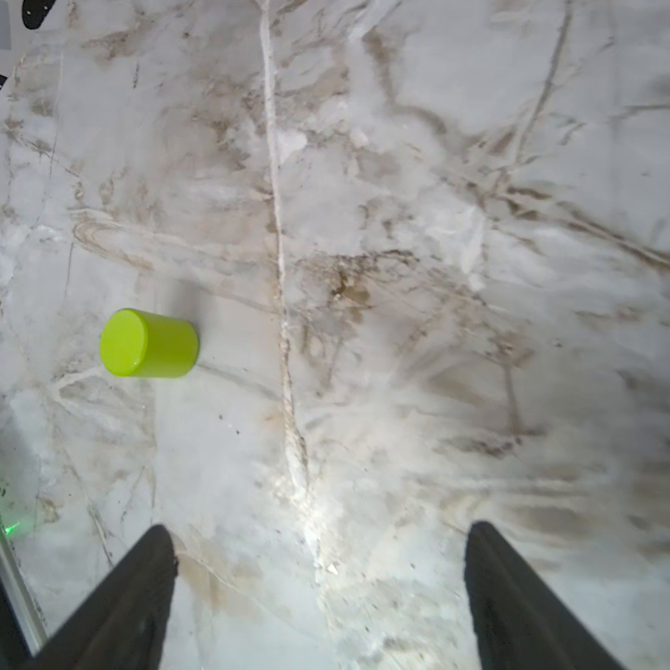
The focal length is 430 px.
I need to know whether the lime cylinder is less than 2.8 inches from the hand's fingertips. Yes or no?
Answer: no
